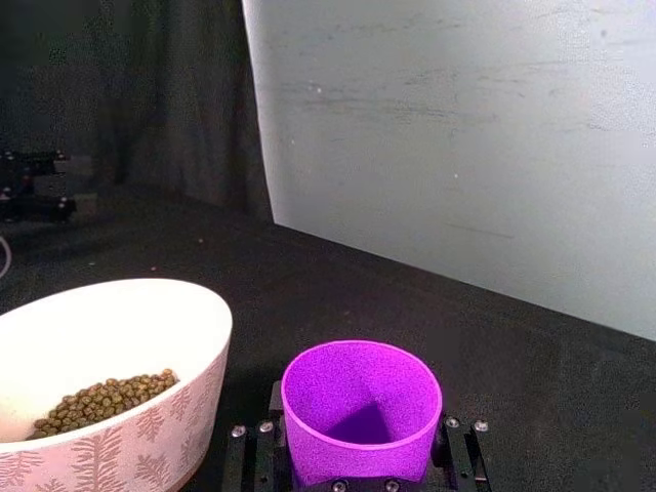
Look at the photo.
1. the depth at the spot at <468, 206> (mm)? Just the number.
702
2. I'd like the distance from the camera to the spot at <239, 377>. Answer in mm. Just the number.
293
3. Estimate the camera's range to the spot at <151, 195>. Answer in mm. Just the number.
761
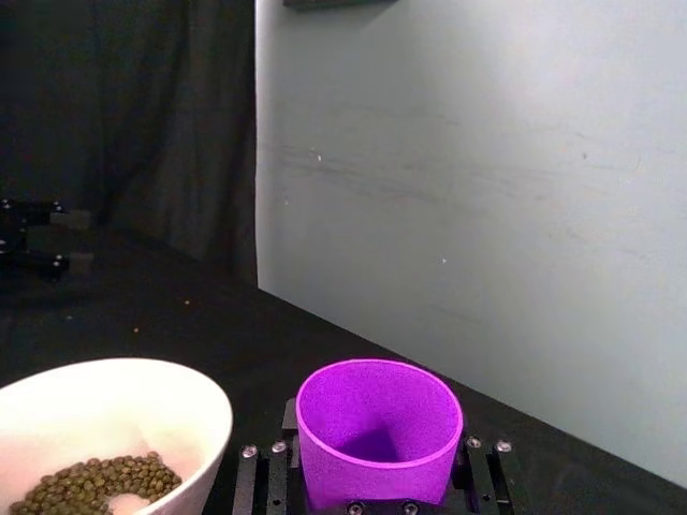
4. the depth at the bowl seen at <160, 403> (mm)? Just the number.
269
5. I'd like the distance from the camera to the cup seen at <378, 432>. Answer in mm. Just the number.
160
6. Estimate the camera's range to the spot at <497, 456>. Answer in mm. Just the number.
133
